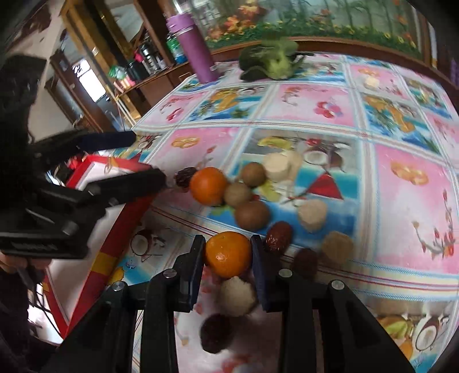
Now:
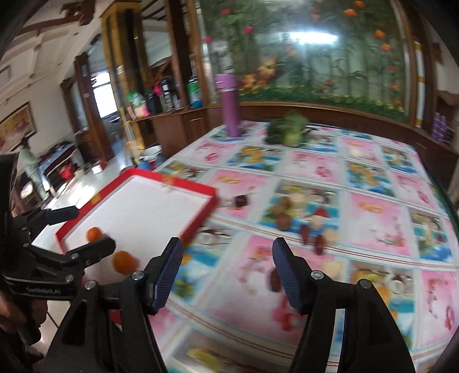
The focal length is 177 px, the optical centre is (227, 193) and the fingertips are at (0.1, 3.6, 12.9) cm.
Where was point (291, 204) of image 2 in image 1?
[265, 173]
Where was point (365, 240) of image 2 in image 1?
[402, 249]
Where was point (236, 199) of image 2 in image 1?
[182, 174]
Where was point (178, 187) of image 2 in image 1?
[121, 168]
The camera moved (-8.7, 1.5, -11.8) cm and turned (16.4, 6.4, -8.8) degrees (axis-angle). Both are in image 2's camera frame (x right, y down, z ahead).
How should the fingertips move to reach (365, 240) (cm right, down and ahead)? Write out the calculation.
Match in image 1: (402, 249)
Lens distortion: too large to triangulate
Depth by eye ≈ 19.2 cm
Right of the camera ≈ 20.1 cm
Down from the camera ≈ 6.8 cm
From the fingertips = (right, down, depth) − fingertips = (20.1, 6.8, 19.2) − (0.1, 3.6, 12.9) = (20.0, 3.2, 6.3) cm
Between the fingers? no
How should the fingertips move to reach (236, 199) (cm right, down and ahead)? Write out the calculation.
Match in image 1: (182, 174)
Lens distortion: small
Corrected for the turn = (182, 174) rotated by (-16.4, -6.4, 8.8) degrees = (160, 217)
Disparity in x = 160 − 236 = -76 px
Pixels from centre = 160 − 227 = -67 px
Depth = (focal length × move right − pixels from centre × move ahead) ÷ disparity = (177 × (-8.7) − (-67) × (-11.8)) ÷ (-76) = (-1539.9 − 790.6) ÷ (-76) = -2330.5 ÷ (-76) = 30.7 cm
Right of the camera ≈ 1.5 cm
Down from the camera ≈ 0.9 cm
From the fingertips = (right, down, depth) − fingertips = (1.5, 0.9, 30.7) − (0.1, 3.6, 12.9) = (1.4, -2.7, 17.8) cm
Between the fingers? no
